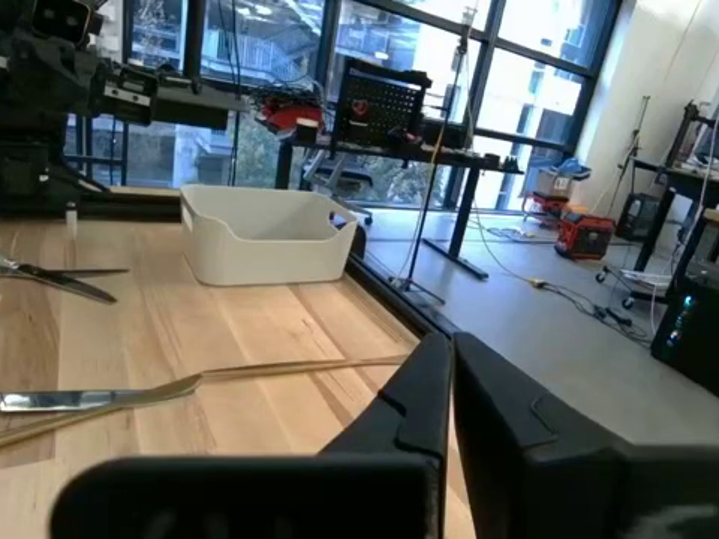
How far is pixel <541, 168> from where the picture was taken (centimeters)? Estimated at 512.5 cm.
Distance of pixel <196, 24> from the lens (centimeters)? It's roughly 242.9 cm from the lens.
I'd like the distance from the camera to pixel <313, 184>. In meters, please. About 3.802 m from the camera.
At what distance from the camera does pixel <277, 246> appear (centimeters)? Roughly 56.0 cm.
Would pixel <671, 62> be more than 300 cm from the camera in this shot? Yes
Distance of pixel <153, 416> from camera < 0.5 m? Yes
